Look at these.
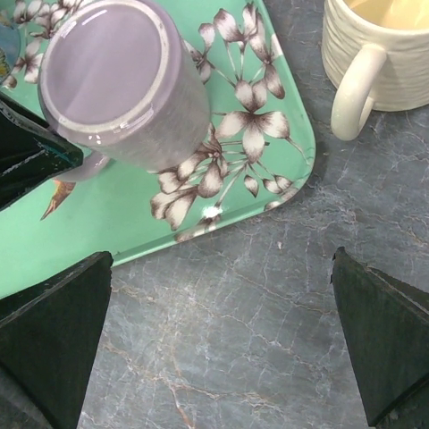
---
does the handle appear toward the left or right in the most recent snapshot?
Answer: right
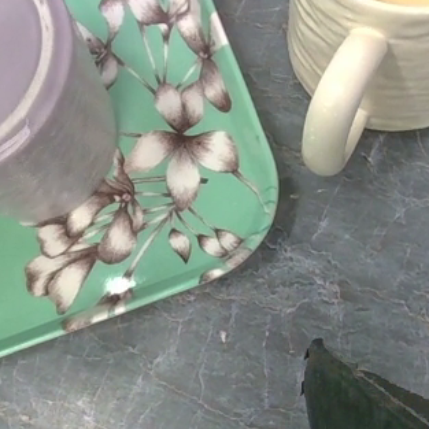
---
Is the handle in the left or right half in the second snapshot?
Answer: right
